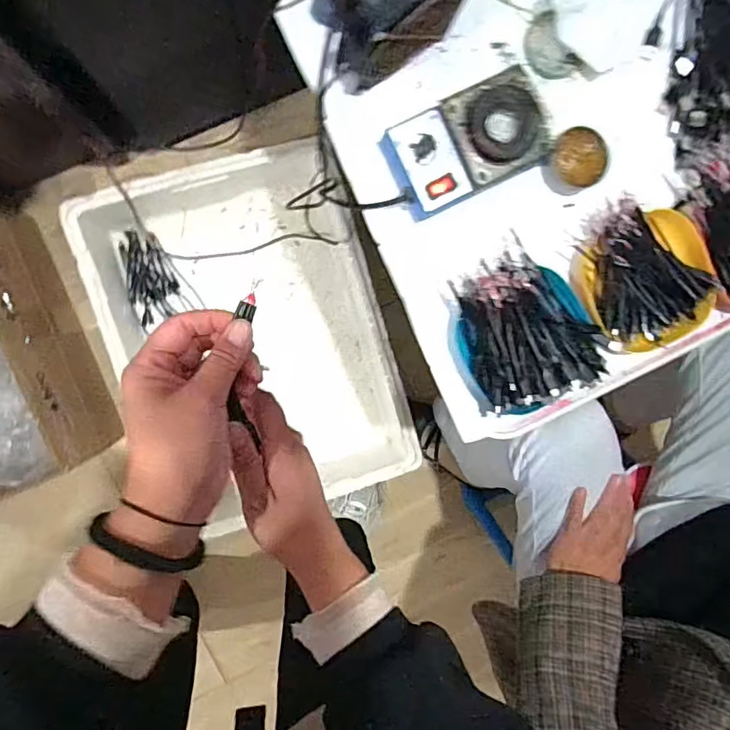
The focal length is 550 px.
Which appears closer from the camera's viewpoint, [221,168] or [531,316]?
[531,316]

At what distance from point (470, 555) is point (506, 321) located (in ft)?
2.247

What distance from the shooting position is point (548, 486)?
678mm

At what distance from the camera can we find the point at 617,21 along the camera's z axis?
0.569 metres

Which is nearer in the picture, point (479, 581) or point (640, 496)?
point (640, 496)

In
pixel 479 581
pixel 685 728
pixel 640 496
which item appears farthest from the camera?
pixel 479 581

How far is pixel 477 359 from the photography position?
56.4cm

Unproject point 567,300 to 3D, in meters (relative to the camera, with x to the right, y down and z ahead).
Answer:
(0.208, -0.066, 0.570)

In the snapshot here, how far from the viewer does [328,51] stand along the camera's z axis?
535mm

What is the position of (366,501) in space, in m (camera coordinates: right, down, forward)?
(0.002, 0.263, 1.069)

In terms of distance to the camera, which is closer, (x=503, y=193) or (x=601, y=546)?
(x=503, y=193)

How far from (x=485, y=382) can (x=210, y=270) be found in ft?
2.098

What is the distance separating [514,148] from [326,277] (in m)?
0.557

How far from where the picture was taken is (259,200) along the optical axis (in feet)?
3.335

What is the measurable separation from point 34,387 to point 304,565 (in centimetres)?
62.0

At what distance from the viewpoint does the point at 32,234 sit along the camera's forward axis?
98.3 cm

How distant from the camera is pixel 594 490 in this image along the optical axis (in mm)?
657

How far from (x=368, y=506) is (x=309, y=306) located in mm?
402

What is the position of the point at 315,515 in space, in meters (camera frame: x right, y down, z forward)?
(-0.034, 0.104, 0.383)

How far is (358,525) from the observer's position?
40.81 inches

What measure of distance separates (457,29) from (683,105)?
0.828 ft

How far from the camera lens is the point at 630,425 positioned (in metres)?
1.025

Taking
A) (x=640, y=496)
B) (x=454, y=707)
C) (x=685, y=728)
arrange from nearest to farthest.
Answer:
1. (x=454, y=707)
2. (x=685, y=728)
3. (x=640, y=496)
